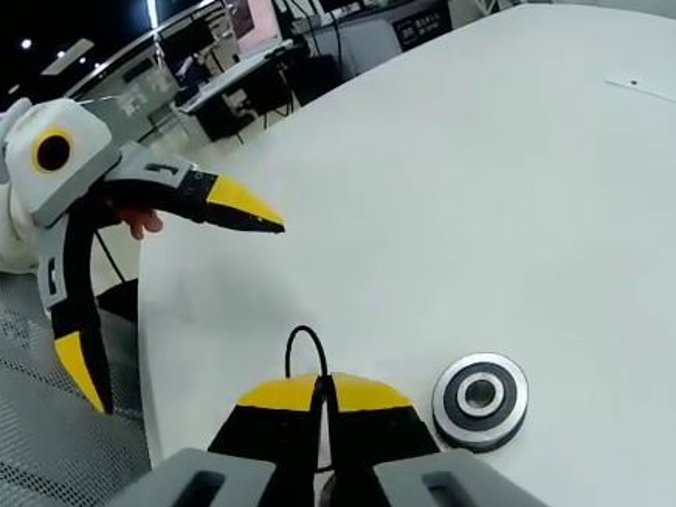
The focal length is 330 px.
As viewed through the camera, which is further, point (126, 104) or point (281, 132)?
point (126, 104)

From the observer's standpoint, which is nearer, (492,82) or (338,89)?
(492,82)

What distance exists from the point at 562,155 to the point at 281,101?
10.667 feet

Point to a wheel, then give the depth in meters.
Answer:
(481, 402), 0.117 meters

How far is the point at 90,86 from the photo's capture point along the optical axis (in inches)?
141.19

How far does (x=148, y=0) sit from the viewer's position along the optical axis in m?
3.013

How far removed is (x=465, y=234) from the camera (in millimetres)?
207

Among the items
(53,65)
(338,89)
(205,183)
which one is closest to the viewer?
(205,183)

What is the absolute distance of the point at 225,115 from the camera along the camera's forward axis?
10.423ft

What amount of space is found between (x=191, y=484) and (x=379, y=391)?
0.064m

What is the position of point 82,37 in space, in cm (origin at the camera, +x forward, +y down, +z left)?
(279.7, -294.9, 355.8)

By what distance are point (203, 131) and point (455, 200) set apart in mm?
3713

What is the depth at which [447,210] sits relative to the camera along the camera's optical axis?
0.758ft

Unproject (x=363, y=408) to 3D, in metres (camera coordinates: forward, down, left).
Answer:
(0.087, 0.045, -0.008)

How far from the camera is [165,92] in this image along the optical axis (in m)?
3.871

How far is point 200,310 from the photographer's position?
0.258 m

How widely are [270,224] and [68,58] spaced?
537.4 cm

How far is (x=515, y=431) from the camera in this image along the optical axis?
0.359 feet

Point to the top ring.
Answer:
(307, 341)
